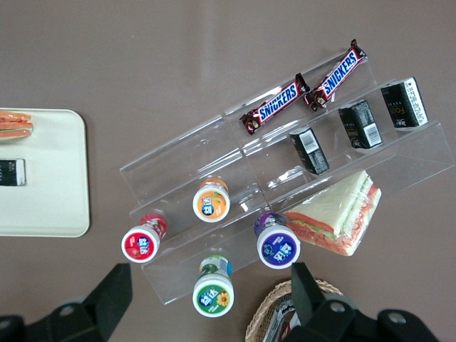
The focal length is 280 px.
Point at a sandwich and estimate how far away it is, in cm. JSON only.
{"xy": [331, 220], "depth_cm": 33.5}
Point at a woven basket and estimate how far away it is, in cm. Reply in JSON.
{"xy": [257, 329], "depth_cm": 57.3}
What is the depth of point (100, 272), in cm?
60.1
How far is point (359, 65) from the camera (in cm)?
54.1
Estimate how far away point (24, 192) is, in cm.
57.4
